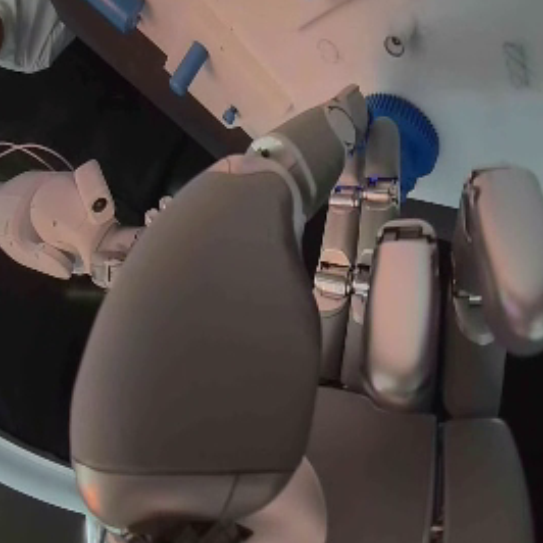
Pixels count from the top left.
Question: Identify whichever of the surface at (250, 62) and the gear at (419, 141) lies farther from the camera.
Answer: the surface at (250, 62)

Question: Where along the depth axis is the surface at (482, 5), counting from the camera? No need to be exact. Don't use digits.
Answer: six centimetres

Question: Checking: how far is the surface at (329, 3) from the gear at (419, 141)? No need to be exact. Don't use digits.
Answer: eight centimetres

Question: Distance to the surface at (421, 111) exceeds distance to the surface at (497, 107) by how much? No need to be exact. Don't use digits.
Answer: four centimetres

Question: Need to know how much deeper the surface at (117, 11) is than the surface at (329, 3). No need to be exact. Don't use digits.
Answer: seven centimetres

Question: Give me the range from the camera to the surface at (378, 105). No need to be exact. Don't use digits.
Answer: fourteen centimetres

